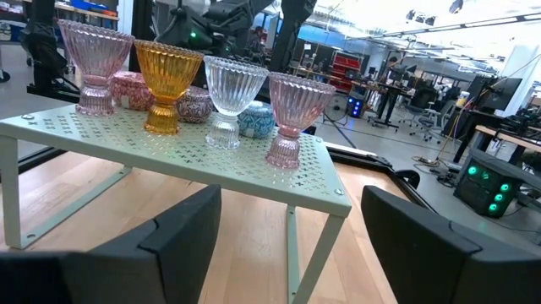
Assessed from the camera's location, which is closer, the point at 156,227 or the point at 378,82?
the point at 156,227

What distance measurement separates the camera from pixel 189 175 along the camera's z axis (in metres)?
0.24

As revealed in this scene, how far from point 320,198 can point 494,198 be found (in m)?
3.47

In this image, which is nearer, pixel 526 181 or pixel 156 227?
pixel 156 227

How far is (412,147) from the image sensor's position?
14.411 ft

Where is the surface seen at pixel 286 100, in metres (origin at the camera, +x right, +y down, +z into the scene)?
(0.017, -0.049, 0.256)

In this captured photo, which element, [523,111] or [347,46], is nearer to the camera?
[523,111]

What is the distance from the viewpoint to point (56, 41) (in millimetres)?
696

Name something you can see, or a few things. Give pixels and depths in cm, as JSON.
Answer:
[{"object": "amber", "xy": [165, 83], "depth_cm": 26.9}]

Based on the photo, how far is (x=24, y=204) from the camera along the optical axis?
0.34 metres

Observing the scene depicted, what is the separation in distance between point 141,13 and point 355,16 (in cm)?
388.9

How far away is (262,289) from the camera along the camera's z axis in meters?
0.30

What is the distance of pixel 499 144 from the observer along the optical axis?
3255 millimetres

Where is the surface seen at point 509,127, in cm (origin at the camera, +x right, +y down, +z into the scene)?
(273.5, -28.9, 308.5)

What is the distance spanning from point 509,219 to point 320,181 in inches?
150.27

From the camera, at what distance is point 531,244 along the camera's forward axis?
2536mm

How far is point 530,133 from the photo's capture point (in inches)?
116.85

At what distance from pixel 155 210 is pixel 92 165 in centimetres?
16.6
